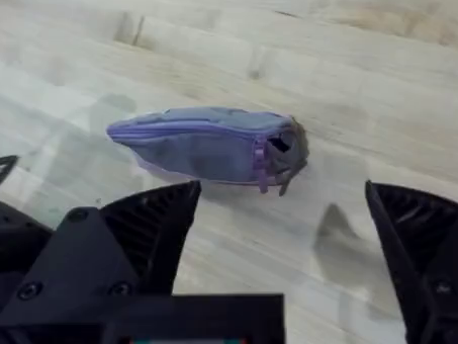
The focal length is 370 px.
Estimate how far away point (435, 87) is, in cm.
39.1
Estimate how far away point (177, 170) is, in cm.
44.1
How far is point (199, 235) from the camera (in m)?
0.456
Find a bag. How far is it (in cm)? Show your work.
Pixel: (219, 145)
Opposite edges: (126, 120), (304, 161)
Span in the image = sqrt((304 - 126)^2 + (161 - 120)^2) = 183 px
Physical span: about 20.3 cm
Depth = focal length * physical span / span in the image = 370 * 20.3 / 183 = 41.0 cm
